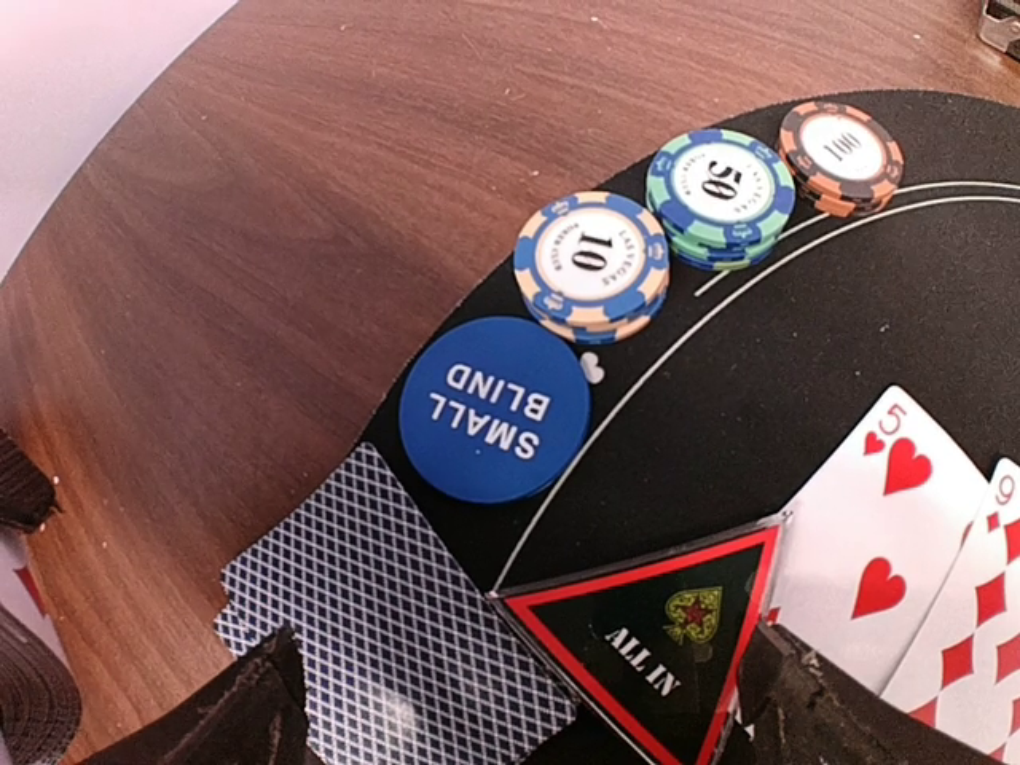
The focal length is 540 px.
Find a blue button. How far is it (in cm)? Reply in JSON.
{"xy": [498, 397], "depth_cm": 13.2}
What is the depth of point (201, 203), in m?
0.20
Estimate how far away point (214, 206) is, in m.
0.20
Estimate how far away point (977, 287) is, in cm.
11.7
